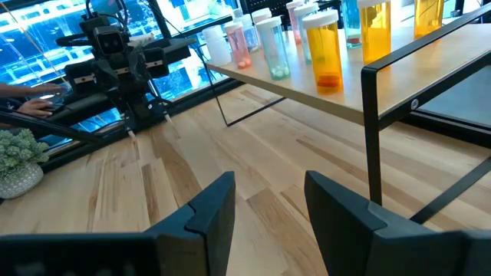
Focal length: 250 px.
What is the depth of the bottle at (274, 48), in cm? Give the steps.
Physical span ≈ 6.3 cm
Edges: (267, 19), (282, 78)
Span in pixels = sqrt((282 - 267)^2 + (78 - 19)^2) = 61 px
Distance = focal length * physical span / span in pixels = 250 * 6.3 / 61 = 25.8 cm
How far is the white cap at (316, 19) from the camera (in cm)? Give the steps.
Physical span ≈ 2.6 cm
Edges: (303, 23), (337, 15)
Span in pixels = sqrt((337 - 303)^2 + (23 - 15)^2) = 35 px
Distance = focal length * physical span / span in pixels = 250 * 2.6 / 35 = 18.6 cm
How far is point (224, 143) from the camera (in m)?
0.503
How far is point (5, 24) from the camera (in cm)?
235.9
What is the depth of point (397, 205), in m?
0.275
